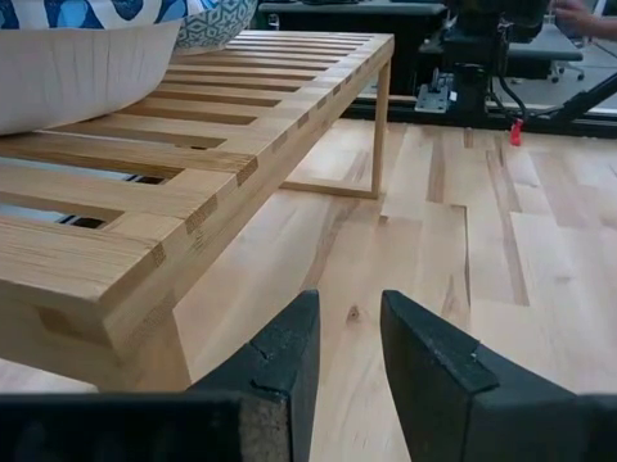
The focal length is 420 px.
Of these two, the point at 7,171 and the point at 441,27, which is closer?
the point at 7,171

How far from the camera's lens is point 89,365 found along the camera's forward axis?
0.088 meters

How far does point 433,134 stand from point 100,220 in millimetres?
622

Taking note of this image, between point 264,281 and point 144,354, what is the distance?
23.8cm

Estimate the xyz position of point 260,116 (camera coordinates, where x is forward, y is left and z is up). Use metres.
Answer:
(0.170, 0.020, 0.047)

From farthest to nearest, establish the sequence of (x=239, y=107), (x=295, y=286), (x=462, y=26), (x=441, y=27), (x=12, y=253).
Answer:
1. (x=441, y=27)
2. (x=462, y=26)
3. (x=295, y=286)
4. (x=239, y=107)
5. (x=12, y=253)

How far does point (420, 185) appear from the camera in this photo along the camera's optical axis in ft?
1.632

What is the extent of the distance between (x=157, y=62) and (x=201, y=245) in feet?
0.345

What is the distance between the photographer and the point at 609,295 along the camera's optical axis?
321 mm

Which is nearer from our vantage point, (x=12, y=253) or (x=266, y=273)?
(x=12, y=253)

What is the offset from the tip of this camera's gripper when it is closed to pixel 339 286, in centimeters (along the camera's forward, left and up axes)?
(22.1, -1.4, -2.4)

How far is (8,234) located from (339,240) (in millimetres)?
314

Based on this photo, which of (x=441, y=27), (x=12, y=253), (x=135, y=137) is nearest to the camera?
(x=12, y=253)

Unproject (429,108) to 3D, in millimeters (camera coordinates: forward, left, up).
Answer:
(712, -209, 211)

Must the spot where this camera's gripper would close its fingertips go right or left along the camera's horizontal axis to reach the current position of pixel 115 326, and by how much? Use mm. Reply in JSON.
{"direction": "left", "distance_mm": 50}

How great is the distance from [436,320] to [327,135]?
0.587 meters

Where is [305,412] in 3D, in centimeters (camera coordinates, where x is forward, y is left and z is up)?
(7.4, 0.1, -3.3)

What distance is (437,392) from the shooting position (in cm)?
6.9

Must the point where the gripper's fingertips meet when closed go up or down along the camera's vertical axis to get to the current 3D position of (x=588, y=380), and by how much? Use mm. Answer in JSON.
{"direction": "down", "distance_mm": 71}

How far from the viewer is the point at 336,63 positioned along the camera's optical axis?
271 millimetres

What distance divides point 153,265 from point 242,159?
0.166ft

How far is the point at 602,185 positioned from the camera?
0.493 m

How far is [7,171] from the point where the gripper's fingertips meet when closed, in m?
0.110

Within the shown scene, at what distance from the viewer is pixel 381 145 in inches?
17.57

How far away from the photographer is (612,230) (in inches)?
16.03

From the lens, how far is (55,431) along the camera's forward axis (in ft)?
0.119

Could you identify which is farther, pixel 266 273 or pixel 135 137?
pixel 266 273
